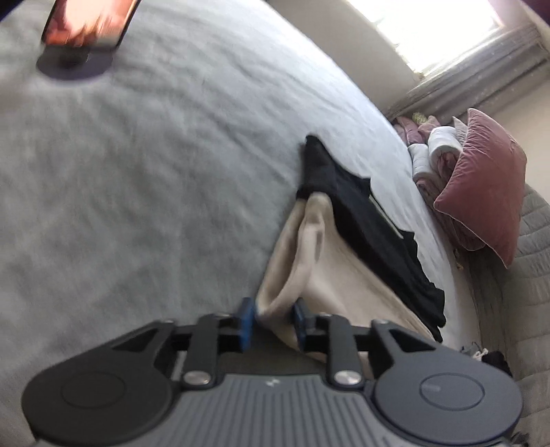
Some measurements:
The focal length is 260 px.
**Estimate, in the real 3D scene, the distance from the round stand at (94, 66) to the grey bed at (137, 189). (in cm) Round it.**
That's roughly 15 cm.

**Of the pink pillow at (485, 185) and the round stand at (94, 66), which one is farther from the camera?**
The pink pillow lies farther out.

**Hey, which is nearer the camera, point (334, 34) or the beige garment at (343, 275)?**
The beige garment at (343, 275) is in front.

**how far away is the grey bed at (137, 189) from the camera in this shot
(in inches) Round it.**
The camera is 6 in from the grey bed at (137, 189).

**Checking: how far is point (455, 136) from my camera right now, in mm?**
957 mm or so.

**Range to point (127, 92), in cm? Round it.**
That's 16 cm.

